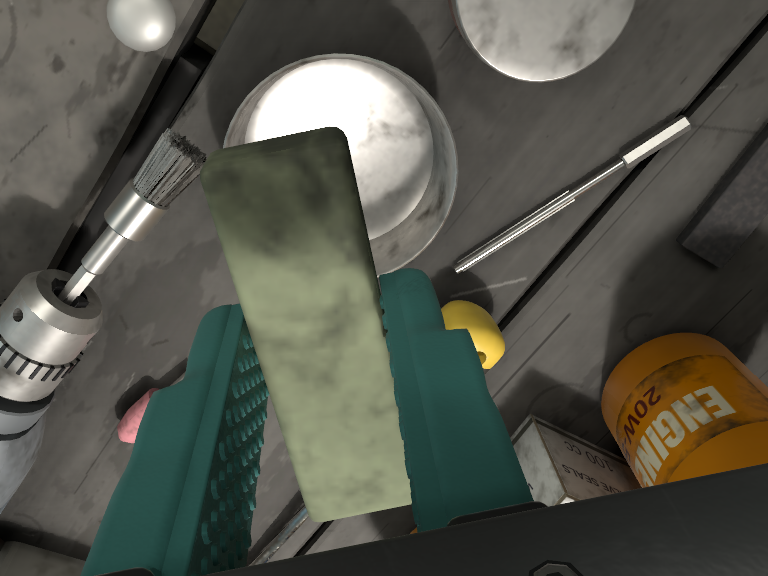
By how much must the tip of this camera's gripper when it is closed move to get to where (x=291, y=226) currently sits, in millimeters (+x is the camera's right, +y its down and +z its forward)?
(-4, -20, -23)

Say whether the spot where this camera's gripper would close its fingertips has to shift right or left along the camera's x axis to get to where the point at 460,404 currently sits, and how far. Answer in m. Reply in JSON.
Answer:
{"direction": "right", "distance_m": 0.025}

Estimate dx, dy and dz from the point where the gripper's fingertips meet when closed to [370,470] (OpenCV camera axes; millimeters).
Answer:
(10, 33, 4)

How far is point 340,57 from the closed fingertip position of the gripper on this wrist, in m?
0.122

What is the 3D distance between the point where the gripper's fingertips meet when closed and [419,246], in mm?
125

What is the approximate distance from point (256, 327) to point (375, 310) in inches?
0.95

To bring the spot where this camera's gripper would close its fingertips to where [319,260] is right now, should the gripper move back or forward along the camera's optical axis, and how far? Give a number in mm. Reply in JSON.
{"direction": "back", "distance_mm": 19}

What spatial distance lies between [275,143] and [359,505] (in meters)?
0.086

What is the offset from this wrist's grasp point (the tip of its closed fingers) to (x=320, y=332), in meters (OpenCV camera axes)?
(0.001, 0.001, -0.012)

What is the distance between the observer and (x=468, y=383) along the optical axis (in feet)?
0.346

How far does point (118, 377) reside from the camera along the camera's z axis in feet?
1.057

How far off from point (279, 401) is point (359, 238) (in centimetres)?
4.1

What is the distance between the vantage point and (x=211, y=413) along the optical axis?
11.2 cm

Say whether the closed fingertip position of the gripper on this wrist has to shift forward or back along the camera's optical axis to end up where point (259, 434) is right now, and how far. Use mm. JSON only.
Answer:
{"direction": "back", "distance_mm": 20}

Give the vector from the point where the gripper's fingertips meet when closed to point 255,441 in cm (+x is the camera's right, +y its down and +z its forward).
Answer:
(-1.0, 2.0, -2.5)

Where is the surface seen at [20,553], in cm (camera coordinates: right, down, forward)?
(-18.9, 13.8, 35.7)

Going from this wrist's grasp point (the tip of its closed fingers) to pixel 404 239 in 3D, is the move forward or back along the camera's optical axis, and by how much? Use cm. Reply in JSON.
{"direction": "forward", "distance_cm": 13.1}

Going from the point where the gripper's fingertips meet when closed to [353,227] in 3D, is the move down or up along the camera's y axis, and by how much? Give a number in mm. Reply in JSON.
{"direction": "up", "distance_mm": 20}

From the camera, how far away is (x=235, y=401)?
12.1cm

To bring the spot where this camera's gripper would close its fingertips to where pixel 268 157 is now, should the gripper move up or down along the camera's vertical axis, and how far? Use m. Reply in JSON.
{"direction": "up", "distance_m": 0.032}
